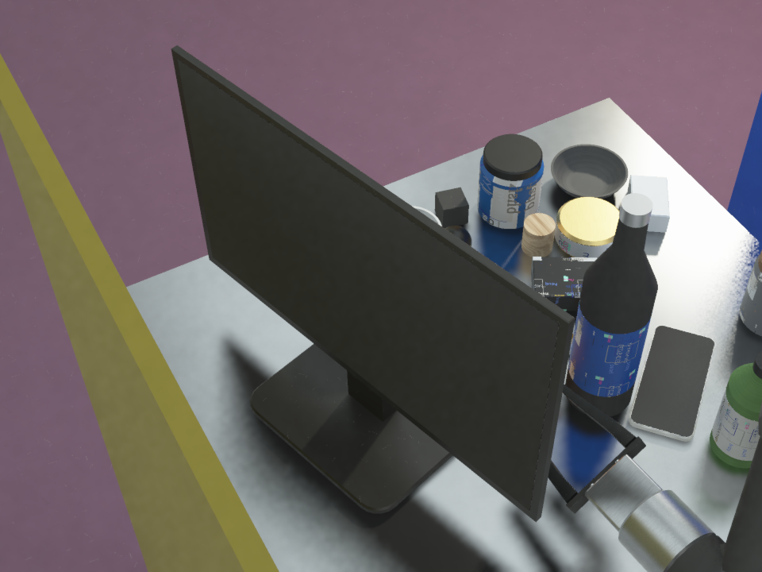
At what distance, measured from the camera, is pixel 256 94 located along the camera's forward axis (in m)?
2.813

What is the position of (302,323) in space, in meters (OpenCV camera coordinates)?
(-0.086, 0.042, 1.319)

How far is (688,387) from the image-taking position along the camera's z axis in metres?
1.363

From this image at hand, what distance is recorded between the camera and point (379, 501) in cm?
126.9

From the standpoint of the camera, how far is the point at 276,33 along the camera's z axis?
2965 mm

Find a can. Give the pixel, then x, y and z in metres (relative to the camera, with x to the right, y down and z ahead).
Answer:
[586, 226], at (0.256, -0.074, 1.494)

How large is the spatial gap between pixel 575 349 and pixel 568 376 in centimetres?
5.4

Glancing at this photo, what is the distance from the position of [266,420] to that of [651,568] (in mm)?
457

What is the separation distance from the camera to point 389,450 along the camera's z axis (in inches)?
51.60

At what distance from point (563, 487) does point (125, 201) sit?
5.344 feet

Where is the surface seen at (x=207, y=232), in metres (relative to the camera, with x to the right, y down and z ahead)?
(-0.199, -0.061, 1.372)

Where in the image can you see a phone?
(672,383)

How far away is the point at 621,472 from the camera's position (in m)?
1.162

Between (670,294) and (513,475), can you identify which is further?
(670,294)

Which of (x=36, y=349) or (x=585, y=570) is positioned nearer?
(x=585, y=570)

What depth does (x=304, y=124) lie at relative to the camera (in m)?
2.742

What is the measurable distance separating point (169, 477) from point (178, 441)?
16.6cm

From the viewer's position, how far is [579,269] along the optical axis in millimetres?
1458
